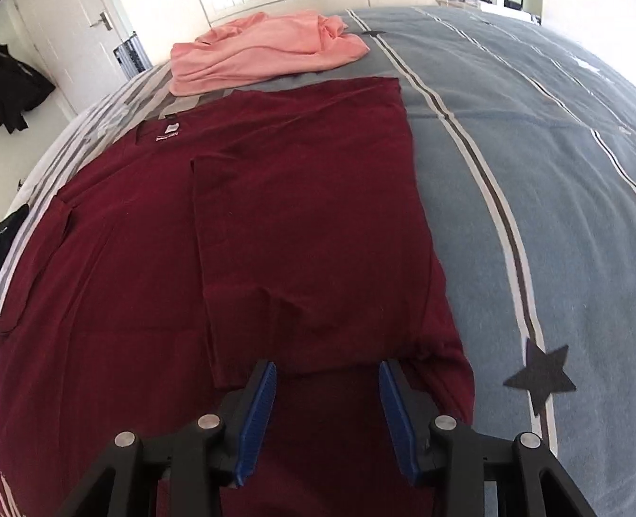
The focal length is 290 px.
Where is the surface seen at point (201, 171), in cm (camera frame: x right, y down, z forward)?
(-9.1, -7.0, 21.2)

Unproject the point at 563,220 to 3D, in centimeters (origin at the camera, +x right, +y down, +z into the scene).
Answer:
(16.1, -3.1, 14.2)

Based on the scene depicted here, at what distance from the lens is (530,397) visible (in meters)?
0.100

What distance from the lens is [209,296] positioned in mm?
143

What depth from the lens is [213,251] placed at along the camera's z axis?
6.38 inches

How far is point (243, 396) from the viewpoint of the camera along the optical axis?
0.087 metres

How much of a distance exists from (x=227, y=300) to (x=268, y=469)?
3.25 inches

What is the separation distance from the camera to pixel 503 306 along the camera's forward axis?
0.125 meters

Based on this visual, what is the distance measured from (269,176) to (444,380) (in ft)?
0.528

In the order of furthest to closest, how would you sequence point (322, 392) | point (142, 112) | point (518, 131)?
point (142, 112) → point (518, 131) → point (322, 392)

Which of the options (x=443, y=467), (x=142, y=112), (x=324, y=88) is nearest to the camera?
(x=443, y=467)

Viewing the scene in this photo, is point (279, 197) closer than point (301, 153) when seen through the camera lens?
Yes

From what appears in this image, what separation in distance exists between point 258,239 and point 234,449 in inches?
4.54

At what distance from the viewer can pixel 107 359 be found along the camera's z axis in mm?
135

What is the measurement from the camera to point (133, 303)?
152mm

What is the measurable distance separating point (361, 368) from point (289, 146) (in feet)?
0.552

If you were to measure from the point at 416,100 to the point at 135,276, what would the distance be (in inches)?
10.93

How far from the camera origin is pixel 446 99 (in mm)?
237

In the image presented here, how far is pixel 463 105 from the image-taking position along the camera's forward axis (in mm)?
227

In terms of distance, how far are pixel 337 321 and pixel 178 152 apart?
0.233 meters

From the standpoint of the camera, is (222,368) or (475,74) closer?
(222,368)

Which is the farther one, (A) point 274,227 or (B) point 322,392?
(A) point 274,227

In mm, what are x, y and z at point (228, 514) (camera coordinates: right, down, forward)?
(-42, 111, 88)
